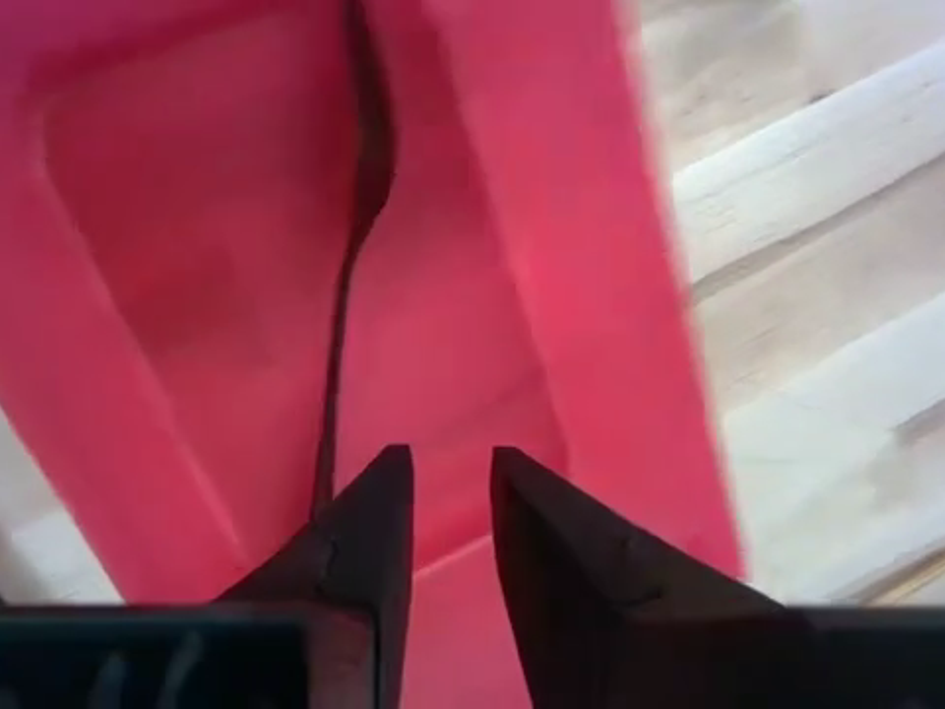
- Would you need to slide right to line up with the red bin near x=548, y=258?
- Yes.
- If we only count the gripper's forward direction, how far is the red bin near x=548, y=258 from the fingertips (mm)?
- About 95 millimeters.
